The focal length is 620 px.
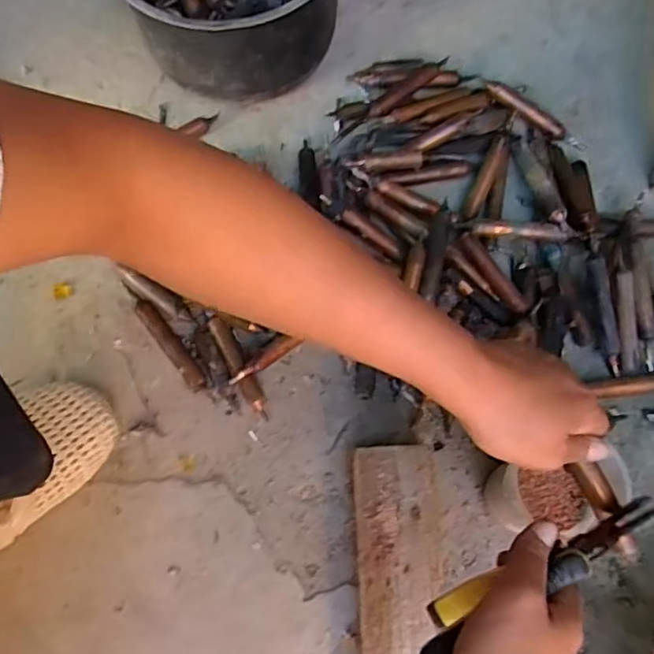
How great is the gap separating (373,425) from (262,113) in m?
0.365

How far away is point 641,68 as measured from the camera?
0.697m

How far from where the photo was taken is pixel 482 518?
1.900 ft

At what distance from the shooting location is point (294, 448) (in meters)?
0.588

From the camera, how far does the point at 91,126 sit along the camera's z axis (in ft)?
0.882

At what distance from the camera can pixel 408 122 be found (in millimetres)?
669

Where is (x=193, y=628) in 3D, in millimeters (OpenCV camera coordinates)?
(-116, 261, 534)

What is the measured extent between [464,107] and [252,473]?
0.447 m

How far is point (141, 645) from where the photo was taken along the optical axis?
531 mm

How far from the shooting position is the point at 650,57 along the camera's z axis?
689 millimetres

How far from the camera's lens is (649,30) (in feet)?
2.321

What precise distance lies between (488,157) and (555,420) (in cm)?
39.4

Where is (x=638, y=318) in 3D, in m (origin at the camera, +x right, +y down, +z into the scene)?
(0.307, -0.008, 0.607)

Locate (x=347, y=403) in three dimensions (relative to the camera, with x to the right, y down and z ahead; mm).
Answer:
(20, 74, 601)

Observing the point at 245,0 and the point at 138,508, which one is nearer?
the point at 138,508

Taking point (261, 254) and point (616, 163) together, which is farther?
point (616, 163)

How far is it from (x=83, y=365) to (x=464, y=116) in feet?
1.533

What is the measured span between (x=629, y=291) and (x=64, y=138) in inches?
21.18

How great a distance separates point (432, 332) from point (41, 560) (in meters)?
0.424

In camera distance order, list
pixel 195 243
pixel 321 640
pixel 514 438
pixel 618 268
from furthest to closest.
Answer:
pixel 618 268 → pixel 321 640 → pixel 514 438 → pixel 195 243

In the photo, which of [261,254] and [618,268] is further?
[618,268]

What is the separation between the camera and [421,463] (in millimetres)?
539

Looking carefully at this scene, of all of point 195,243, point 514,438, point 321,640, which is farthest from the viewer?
point 321,640
